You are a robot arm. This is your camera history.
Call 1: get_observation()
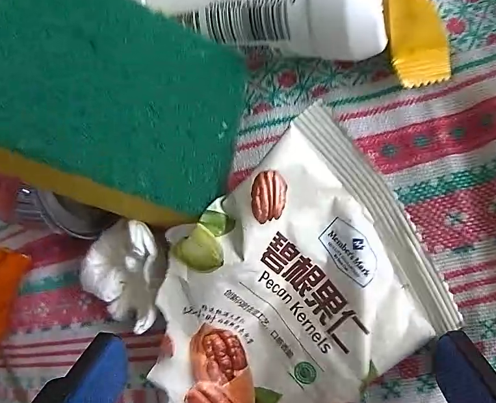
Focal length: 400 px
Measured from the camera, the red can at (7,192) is 0.142 meters away.
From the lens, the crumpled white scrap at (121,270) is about 0.133 meters away.
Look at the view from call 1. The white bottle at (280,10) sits 0.111 meters from the camera.
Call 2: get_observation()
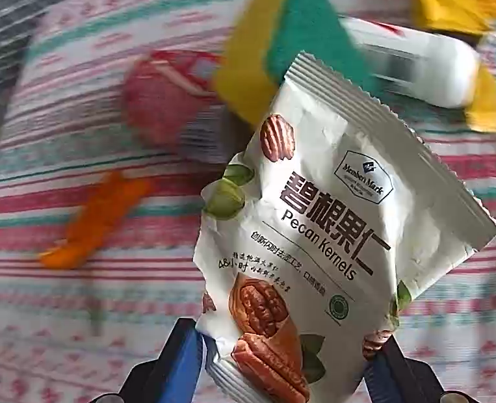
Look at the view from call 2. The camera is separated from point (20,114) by 0.312 meters.
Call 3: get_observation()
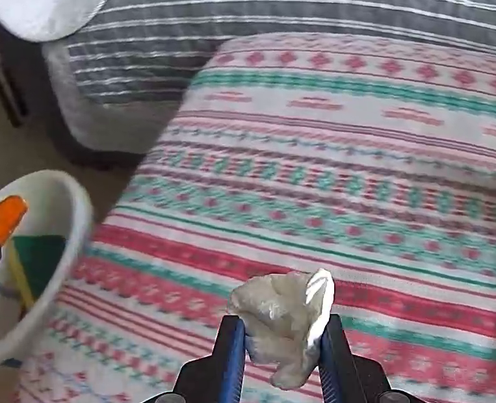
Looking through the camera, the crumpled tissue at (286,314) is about 0.113 meters away.
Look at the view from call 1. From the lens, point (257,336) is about 0.117 meters away.
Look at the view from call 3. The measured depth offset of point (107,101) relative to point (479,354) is 0.388 meters.
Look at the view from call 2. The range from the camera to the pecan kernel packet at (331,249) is 0.111 meters.
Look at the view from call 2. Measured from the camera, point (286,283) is 0.114 meters away.
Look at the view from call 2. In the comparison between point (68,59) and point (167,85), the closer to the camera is point (167,85).
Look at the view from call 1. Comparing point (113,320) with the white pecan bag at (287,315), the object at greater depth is point (113,320).
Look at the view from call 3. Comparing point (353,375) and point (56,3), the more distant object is point (56,3).
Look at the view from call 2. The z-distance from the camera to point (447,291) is 0.162 meters.
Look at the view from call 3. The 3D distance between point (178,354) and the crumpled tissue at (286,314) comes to 0.098 meters.
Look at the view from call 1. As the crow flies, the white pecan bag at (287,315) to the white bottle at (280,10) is 0.091 meters.
